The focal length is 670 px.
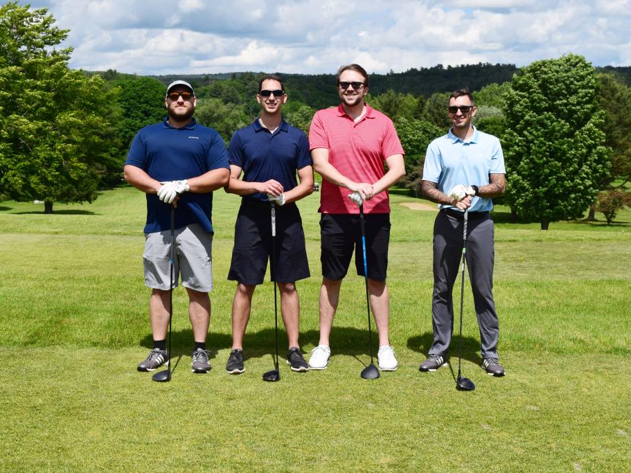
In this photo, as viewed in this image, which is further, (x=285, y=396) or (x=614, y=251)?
(x=614, y=251)

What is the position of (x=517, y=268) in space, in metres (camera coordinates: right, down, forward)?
(3.71, 0.58, 12.34)

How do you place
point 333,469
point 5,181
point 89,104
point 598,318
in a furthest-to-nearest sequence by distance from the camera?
1. point 89,104
2. point 5,181
3. point 598,318
4. point 333,469

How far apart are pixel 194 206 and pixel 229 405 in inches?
76.1

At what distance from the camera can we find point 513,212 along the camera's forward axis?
44.5 meters

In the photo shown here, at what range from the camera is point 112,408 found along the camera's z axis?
189 inches

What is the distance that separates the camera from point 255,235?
241 inches

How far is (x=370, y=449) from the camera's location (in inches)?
162

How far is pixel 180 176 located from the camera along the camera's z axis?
19.5ft

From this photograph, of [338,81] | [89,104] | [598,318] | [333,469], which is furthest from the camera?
[89,104]

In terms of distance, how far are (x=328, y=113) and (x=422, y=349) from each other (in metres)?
2.54

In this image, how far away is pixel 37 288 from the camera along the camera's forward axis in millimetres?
9494

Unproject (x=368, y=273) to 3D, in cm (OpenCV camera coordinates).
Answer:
(49, 34, 621)

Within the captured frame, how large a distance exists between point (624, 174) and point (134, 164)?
4644 centimetres

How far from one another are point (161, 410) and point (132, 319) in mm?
3226

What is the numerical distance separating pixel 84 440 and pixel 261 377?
5.80 ft

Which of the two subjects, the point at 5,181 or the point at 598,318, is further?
the point at 5,181

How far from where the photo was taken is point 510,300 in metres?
9.15

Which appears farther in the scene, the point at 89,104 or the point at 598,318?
the point at 89,104

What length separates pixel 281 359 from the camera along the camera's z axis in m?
6.35

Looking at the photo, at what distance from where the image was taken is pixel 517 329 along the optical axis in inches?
292

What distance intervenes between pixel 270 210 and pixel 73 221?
1655 centimetres

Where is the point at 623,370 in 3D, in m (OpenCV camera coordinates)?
(2.65, 1.15, 5.79)
